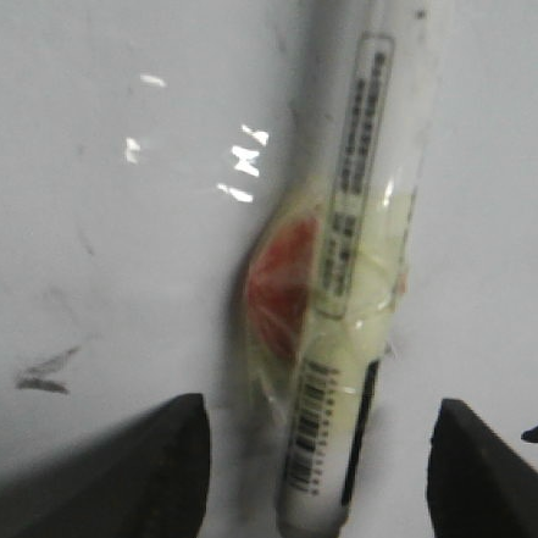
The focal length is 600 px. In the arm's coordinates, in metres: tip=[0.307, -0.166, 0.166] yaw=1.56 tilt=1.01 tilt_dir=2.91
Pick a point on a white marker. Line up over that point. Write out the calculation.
White marker: pixel (383, 110)
Spot straight below the gripper: (324, 439)
Gap right in the image ~ -0.008 m (measured in the arm's xy plane; from this camera angle, the point appears right of the landing spot)
Gap up in the image ~ 0.036 m
Image right, in the arm's axes = (cos(yaw), sin(yaw)) = (cos(1.56), sin(1.56)) = (0.011, 1.000)
Image up, in the arm's axes = (-sin(yaw), cos(yaw)) = (-1.000, 0.011)
Move = gap right * image right + gap up * image up = -0.008 * (0.011, 1.000) + 0.036 * (-1.000, 0.011) = (-0.036, -0.008) m
Target = tip + move = (0.307, -0.166) + (-0.036, -0.008) = (0.271, -0.174) m
Distance to move = sqrt((-0.036)**2 + (-0.008)**2) = 0.037 m
Already lined up (within 0.02 m)? 0.037 >= 0.02, so no
